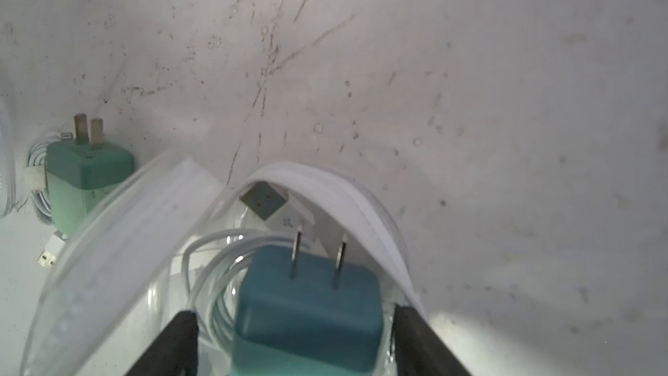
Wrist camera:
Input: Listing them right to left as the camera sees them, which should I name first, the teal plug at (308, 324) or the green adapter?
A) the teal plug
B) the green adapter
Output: A
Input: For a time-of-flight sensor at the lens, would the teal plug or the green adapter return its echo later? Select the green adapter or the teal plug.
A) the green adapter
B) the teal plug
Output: A
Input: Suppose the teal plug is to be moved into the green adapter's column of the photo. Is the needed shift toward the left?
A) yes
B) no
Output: A
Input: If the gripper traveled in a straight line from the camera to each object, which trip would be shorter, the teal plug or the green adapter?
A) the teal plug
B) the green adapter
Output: A
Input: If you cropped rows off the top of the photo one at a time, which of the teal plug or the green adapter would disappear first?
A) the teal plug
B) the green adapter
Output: B
